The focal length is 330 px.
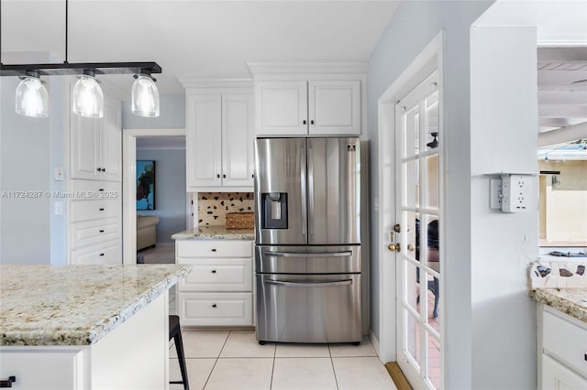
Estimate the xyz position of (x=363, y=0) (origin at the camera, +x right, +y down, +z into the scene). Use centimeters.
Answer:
(40, -112, 192)

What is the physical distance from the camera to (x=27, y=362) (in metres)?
0.88

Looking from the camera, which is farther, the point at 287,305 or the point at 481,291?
the point at 287,305

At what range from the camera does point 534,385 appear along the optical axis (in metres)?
1.24

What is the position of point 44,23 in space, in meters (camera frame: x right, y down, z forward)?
(-1.58, -1.09, 2.12)

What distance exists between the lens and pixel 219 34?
7.55 feet

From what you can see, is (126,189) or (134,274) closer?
(134,274)

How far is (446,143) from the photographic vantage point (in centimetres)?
141

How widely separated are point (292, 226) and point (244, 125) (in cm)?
116

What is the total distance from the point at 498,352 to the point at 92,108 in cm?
190

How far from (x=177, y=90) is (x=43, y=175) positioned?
150cm

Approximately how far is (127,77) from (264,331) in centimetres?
257

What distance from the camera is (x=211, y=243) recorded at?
2.91m

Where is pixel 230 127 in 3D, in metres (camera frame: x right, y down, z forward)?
(-0.60, -0.64, 3.17)

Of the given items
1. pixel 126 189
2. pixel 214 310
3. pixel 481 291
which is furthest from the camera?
pixel 126 189

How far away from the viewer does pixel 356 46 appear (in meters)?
2.49

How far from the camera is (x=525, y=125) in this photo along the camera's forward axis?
1.23 meters

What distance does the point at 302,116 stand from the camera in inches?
112

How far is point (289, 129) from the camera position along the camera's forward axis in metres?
2.84

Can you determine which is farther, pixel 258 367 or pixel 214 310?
pixel 214 310

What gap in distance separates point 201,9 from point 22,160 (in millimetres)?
1769

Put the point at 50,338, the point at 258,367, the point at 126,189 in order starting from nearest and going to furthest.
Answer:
1. the point at 50,338
2. the point at 258,367
3. the point at 126,189

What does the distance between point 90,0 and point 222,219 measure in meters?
2.29
